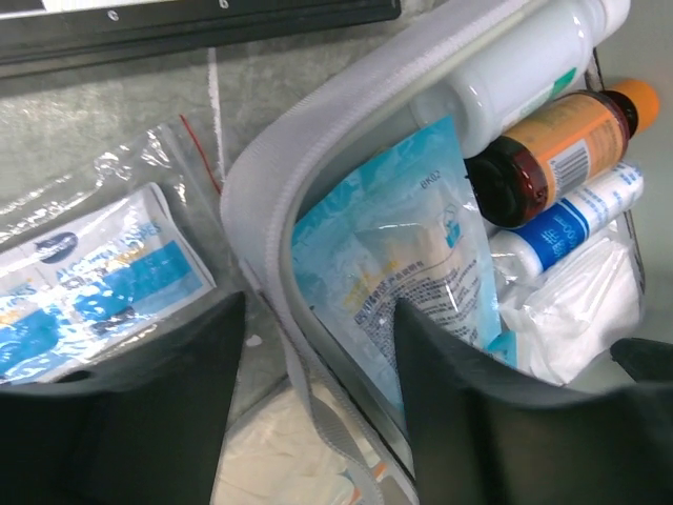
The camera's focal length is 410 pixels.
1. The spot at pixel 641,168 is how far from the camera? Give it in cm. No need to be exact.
24 centimetres.
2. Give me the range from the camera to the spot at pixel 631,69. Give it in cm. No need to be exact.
21 centimetres.
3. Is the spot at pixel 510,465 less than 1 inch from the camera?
No.
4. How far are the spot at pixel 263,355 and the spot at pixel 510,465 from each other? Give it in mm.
157 millimetres.
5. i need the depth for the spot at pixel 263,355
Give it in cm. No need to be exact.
20 centimetres.
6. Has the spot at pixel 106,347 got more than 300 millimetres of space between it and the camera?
No.
